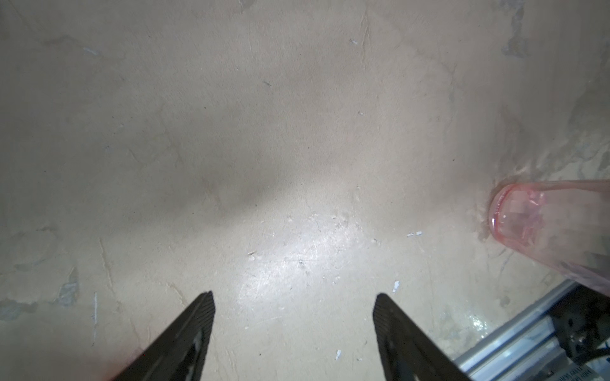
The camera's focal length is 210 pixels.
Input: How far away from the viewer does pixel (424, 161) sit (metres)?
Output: Somewhere near 0.195 m.
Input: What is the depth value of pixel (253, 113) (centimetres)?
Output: Roughly 16.5 cm.
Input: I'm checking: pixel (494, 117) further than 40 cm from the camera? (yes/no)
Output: no
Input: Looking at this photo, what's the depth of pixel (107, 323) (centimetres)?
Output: About 16.2 cm from the camera.
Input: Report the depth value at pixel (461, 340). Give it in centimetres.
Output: Approximately 22.4 cm.
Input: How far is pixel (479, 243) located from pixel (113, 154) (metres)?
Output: About 0.332 m, straight-line.
